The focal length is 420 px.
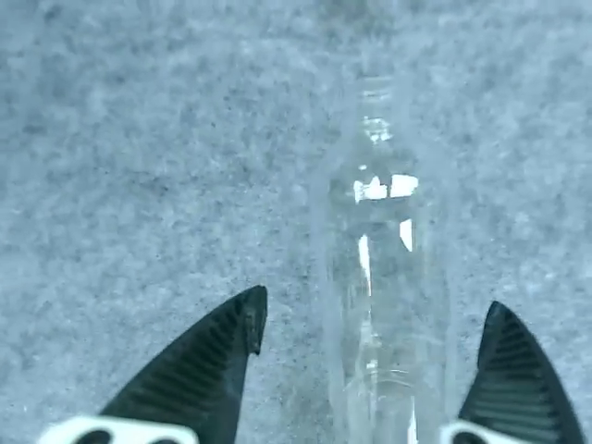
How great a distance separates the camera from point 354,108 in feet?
0.42

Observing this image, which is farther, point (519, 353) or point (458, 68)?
point (458, 68)

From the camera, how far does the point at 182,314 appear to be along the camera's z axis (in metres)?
0.15

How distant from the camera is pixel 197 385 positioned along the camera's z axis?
8.7 centimetres

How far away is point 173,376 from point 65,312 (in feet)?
0.29

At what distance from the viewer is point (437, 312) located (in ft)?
0.50

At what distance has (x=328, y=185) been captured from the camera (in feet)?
0.45

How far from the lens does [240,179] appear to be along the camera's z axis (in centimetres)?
13.6

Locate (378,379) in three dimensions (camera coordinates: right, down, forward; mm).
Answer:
(28, 61, 162)

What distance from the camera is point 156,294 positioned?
0.15 meters

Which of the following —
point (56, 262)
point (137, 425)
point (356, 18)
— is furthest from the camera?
point (56, 262)

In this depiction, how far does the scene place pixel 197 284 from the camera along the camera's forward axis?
148 millimetres

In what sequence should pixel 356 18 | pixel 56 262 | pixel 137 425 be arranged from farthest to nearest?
1. pixel 56 262
2. pixel 356 18
3. pixel 137 425

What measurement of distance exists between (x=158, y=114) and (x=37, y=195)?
0.05m

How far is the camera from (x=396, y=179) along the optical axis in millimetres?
136

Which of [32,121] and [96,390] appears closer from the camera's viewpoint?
[32,121]

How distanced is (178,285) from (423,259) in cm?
8.7

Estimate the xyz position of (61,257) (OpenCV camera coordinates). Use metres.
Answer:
(-0.085, 0.012, 0.145)

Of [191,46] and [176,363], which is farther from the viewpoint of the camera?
[191,46]

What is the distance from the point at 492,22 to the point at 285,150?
0.232 feet

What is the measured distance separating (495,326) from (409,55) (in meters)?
0.08

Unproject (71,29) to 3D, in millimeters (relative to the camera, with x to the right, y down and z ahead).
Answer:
(-68, -56, 121)

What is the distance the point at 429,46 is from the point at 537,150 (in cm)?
4.8
